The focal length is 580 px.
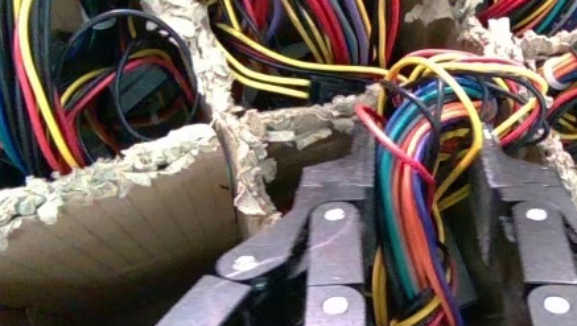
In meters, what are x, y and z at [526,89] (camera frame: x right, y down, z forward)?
(0.064, -0.020, 0.148)

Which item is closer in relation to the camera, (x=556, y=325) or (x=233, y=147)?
(x=556, y=325)

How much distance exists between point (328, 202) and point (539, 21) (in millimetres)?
120

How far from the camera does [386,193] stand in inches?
5.23

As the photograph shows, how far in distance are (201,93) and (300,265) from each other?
77mm

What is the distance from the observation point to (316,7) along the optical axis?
0.532ft

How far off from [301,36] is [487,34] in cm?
6.0

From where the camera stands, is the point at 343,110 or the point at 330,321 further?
the point at 343,110

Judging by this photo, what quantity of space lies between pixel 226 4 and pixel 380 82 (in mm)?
52

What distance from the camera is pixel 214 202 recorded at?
0.588 ft

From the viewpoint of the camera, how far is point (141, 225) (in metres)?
0.175

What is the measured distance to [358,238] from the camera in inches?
3.95

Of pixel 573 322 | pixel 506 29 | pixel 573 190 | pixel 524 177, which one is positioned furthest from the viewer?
pixel 506 29

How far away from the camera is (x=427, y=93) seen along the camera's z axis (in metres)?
0.142

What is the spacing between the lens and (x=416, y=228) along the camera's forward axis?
132 mm

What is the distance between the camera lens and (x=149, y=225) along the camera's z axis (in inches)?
6.96

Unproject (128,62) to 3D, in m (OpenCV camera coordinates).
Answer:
(-0.048, -0.031, 0.187)

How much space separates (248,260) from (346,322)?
0.023 m

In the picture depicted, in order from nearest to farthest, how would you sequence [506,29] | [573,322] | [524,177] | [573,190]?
[573,322] < [524,177] < [573,190] < [506,29]

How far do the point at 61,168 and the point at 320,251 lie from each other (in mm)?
88

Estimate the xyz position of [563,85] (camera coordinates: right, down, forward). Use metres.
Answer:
(0.086, -0.024, 0.168)

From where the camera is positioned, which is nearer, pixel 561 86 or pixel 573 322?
pixel 573 322

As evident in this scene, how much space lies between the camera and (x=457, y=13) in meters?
0.191
